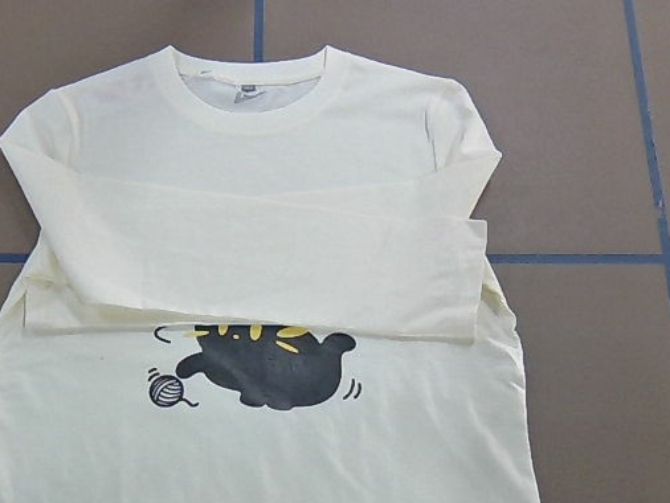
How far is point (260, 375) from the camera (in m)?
0.853
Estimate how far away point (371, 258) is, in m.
0.894
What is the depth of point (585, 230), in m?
0.912
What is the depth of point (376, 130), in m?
0.945
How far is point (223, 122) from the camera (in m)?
0.949
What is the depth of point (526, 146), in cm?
94.3
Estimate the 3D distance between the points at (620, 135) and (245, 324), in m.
0.439
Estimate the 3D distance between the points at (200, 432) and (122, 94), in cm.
37.7
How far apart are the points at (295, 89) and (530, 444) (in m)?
0.436
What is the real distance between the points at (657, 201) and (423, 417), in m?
0.340
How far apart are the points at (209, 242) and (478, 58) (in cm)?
35.8
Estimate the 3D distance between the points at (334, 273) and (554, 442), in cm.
25.7
